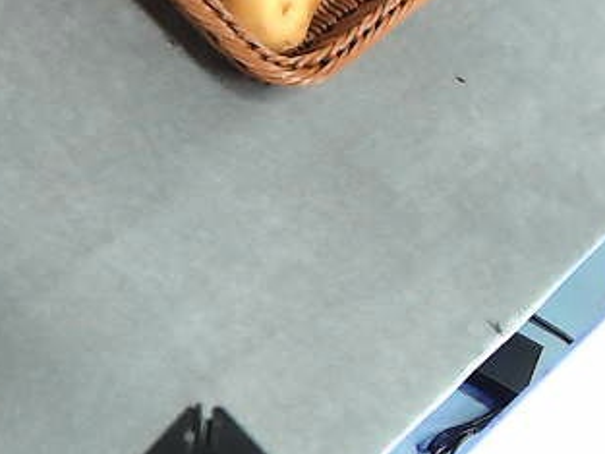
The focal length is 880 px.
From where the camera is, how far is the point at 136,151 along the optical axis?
0.486 m

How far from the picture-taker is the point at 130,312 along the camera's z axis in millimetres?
448

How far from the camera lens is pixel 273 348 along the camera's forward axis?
462mm

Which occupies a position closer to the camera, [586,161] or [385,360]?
[385,360]

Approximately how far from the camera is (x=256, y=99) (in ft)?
1.712

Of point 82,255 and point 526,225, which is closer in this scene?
point 82,255

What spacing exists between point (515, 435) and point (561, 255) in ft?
0.377

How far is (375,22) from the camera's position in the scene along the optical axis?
48.8 cm

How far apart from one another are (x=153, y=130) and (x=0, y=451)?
0.641 feet

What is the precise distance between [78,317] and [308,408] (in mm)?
128

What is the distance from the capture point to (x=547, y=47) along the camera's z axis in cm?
59.8

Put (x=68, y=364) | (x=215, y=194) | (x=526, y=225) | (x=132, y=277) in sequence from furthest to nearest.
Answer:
(x=526, y=225)
(x=215, y=194)
(x=132, y=277)
(x=68, y=364)

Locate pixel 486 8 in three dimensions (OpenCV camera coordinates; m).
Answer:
(0.118, -0.142, 0.597)

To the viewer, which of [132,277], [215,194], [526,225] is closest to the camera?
[132,277]

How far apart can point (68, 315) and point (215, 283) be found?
0.080m

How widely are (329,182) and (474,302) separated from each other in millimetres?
106

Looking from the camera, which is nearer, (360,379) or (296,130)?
(360,379)

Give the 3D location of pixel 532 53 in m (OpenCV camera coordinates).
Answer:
(0.146, -0.112, 0.592)

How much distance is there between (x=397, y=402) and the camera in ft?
1.538

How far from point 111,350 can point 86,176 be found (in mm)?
100

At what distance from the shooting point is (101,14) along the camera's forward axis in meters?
0.516

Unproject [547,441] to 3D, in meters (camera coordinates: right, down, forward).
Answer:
(0.130, 0.115, 0.484)

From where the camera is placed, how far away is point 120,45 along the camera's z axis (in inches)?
20.12
